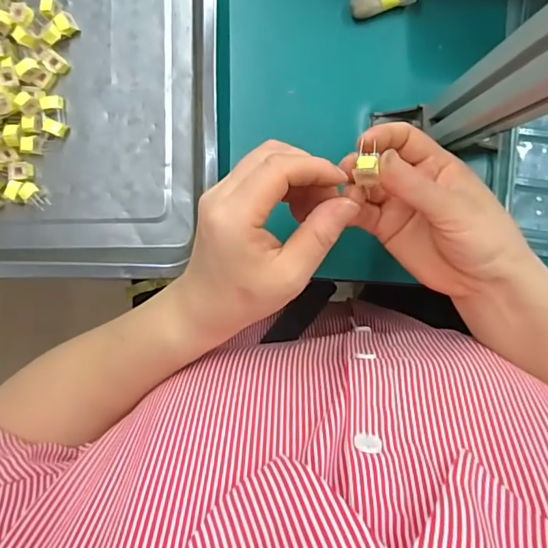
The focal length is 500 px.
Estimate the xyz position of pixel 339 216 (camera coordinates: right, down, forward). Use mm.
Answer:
(33, -31, 256)

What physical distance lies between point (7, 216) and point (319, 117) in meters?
0.266

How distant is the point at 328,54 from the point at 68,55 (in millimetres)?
214

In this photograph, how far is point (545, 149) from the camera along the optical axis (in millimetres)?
379

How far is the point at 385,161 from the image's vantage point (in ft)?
0.841

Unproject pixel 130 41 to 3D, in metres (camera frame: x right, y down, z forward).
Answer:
(-0.117, -0.190, 0.374)

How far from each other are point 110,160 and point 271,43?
0.162 metres

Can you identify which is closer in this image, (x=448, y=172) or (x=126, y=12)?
(x=448, y=172)

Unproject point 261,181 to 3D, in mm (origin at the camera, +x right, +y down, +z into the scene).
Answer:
(-6, -47, 240)

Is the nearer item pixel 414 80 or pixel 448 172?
pixel 448 172

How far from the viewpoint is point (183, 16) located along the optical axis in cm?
36.6

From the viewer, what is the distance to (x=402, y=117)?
0.368 meters

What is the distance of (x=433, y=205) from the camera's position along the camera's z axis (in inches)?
10.46

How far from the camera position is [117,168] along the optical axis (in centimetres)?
38.4

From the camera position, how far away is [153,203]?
0.389 metres

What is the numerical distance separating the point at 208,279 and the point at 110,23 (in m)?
0.256

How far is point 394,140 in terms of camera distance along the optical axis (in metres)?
0.282

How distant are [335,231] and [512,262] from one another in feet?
0.342

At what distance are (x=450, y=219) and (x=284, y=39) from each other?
21.3 centimetres

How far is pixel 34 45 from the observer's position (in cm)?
36.5
